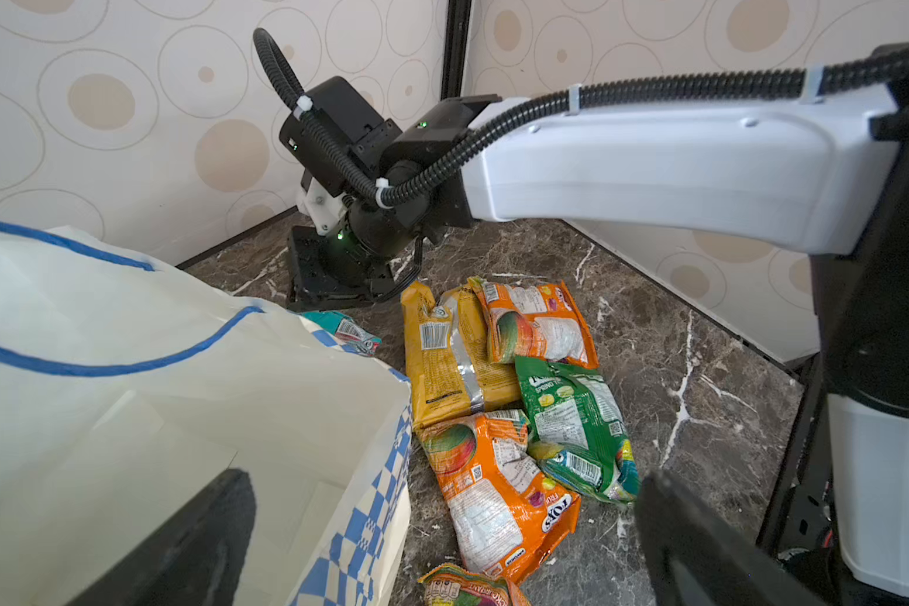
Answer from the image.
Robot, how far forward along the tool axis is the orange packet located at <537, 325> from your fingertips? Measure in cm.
34.7 centimeters
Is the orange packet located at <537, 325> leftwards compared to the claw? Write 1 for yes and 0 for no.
0
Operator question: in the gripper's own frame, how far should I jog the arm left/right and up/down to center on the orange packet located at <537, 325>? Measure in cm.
right: 11.6 centimeters; down: 19.5 centimeters
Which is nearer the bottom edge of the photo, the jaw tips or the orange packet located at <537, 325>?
the jaw tips
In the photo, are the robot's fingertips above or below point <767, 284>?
below
